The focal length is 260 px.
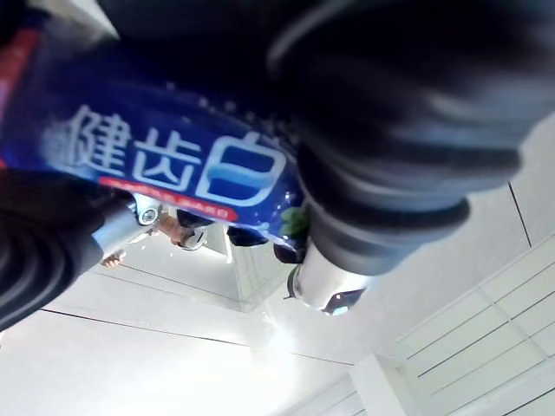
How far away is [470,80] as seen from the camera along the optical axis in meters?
0.09

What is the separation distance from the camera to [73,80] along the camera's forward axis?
13.1 cm

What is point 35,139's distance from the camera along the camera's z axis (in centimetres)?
14.6

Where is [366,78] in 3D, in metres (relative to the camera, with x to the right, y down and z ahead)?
(0.031, -0.052, 0.099)

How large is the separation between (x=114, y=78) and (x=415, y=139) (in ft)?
0.45

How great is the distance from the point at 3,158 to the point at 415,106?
218mm

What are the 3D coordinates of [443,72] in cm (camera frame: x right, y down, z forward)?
(5.5, -5.0, 9.1)

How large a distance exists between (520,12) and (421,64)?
2.24 inches

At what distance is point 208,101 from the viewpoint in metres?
0.10

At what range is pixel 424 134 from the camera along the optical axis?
103 millimetres

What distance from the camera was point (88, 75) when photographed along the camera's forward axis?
12.8 centimetres

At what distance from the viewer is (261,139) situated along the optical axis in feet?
0.44

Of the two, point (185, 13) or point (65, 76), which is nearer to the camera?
point (185, 13)

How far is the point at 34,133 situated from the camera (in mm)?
144

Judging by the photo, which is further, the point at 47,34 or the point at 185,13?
the point at 47,34

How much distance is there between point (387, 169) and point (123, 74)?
0.402 ft

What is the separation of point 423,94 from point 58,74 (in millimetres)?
170

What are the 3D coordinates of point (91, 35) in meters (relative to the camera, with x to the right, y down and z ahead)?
(-0.093, -0.087, 0.125)

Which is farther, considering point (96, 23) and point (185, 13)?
point (96, 23)

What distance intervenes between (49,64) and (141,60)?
7.4cm

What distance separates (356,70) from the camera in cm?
9.9
